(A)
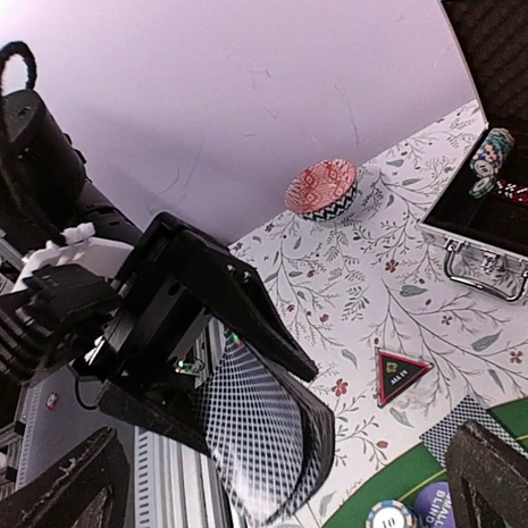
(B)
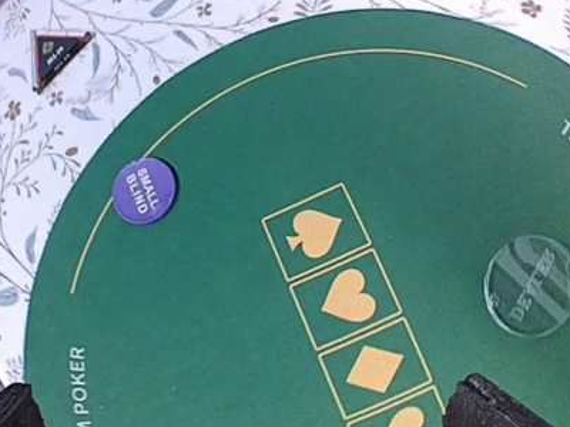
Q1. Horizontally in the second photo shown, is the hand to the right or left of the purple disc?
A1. right

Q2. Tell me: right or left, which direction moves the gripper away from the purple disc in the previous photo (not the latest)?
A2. left

